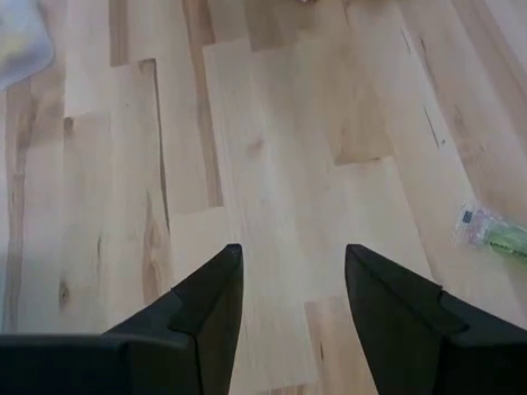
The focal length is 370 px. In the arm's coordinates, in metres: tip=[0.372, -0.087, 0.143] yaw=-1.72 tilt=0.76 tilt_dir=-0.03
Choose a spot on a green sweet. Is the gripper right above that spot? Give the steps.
Green sweet: at (524, 243)
Going straight down, the gripper lands at: (303, 310)
Gap right in the picture ≈ 0.146 m
Gap up in the picture ≈ 0.039 m
Picture right, in the arm's axes = (cos(yaw), sin(yaw)) = (cos(-1.72), sin(-1.72)) = (-0.149, -0.989)
Picture up, in the arm's axes = (-sin(yaw), cos(yaw)) = (0.989, -0.149)
Move = gap right × picture right + gap up × picture up = 0.146 × (-0.149, -0.989) + 0.039 × (0.989, -0.149) = (0.017, -0.150) m
Target = tip + move = (0.372, -0.087) + (0.017, -0.150) = (0.389, -0.237) m
Length of the move = √(0.017² + (-0.150)²) = 0.151 m
Lined up (within 0.02 m)? 0.151 ≥ 0.02, so no
